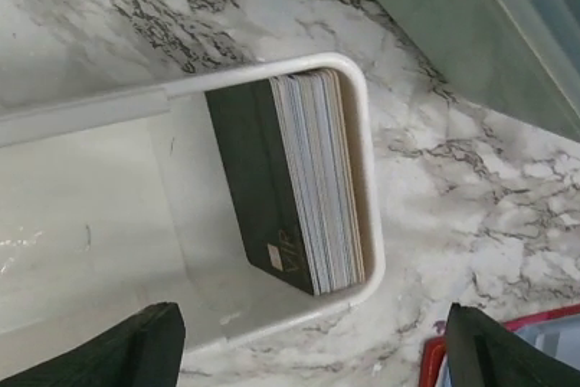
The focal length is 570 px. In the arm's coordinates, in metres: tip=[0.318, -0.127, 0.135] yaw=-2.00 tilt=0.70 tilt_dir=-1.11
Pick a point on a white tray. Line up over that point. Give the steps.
White tray: at (32, 226)
Going straight down, the gripper lands at: (198, 210)
Gap right in the image ~ -0.065 m
Gap up in the image ~ 0.002 m
Image right, in the arm's axes = (cos(yaw), sin(yaw)) = (cos(-2.00), sin(-2.00)) = (-0.416, -0.909)
Image up, in the arm's axes = (-sin(yaw), cos(yaw)) = (0.909, -0.416)
Move = gap right * image right + gap up * image up = -0.065 * (-0.416, -0.909) + 0.002 * (0.909, -0.416) = (0.029, 0.058) m
New position = tip + move = (0.318, -0.127) + (0.029, 0.058) = (0.347, -0.069) m
Length of the move = sqrt(0.029**2 + 0.058**2) = 0.065 m
Lined up before the move (within 0.02 m)? 0.065 >= 0.02, so no
